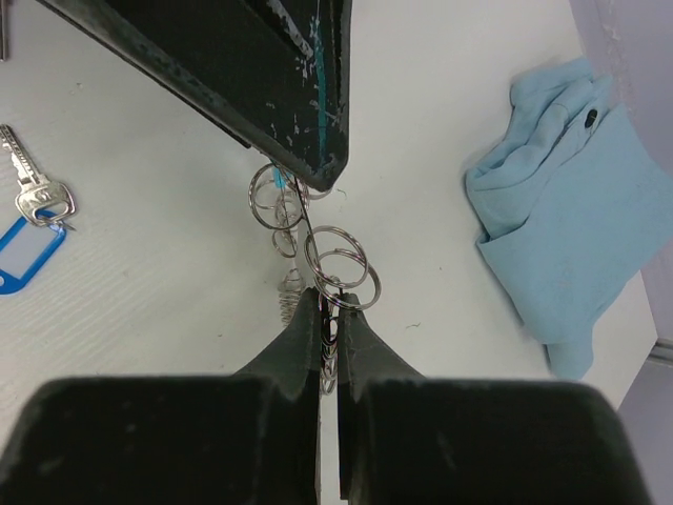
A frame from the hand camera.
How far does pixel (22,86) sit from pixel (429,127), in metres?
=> The straight-line distance between pixel (429,127) and pixel (22,86) is 0.286 metres.
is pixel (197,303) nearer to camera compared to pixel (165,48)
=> no
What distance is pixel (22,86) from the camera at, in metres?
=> The scene depth at pixel (22,86) is 0.206 metres.
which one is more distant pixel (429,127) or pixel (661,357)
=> Of pixel (429,127) and pixel (661,357), the camera is farther from pixel (661,357).
